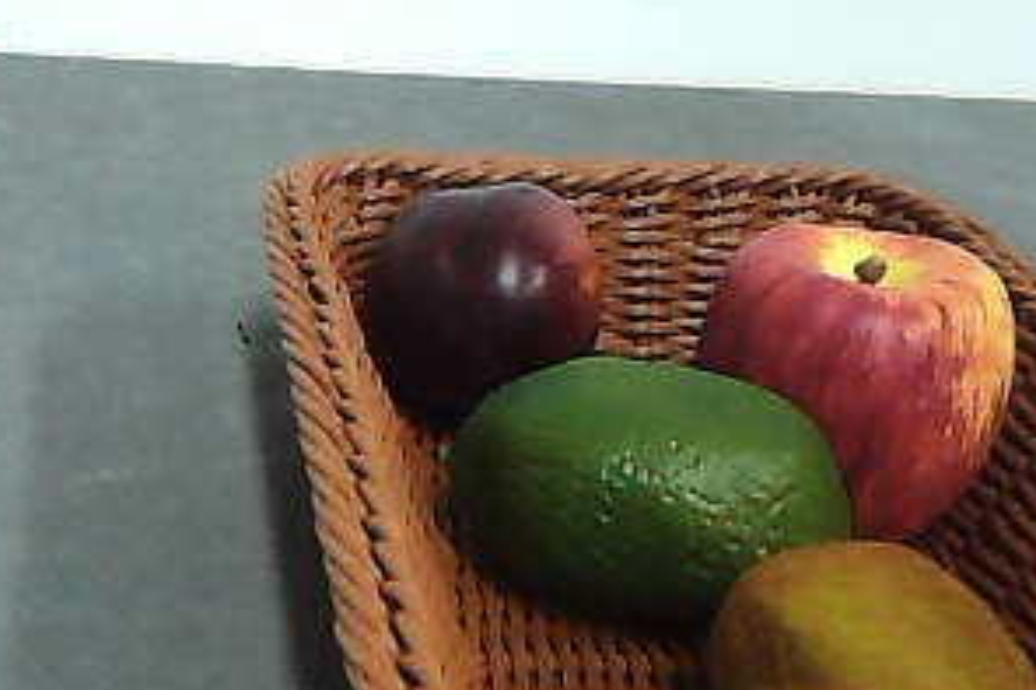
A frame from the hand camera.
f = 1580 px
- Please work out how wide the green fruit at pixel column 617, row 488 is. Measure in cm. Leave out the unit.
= 5.6
